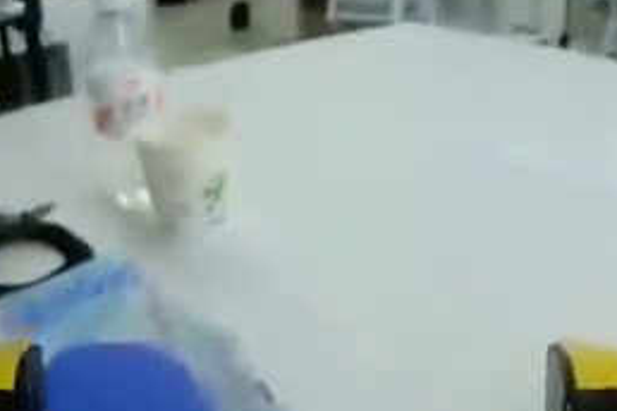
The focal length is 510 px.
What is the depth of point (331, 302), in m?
0.29
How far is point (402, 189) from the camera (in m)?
0.41
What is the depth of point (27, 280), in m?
0.30
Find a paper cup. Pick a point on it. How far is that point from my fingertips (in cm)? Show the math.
Where the fingertips would meet: pixel (332, 339), depth ≈ 12.8 cm
Paper cup: pixel (180, 142), depth ≈ 33.0 cm
Ahead = object depth − fingertip depth = 33.0 − 12.8 = 20.2 cm
Right of the fingertips ≈ -8.4 cm
Down from the fingertips ≈ -4.9 cm
Straight-line distance = √(ahead² + right² + down²) = √(20.2² + (-8.4)² + (-4.9)²) = 22.4 cm
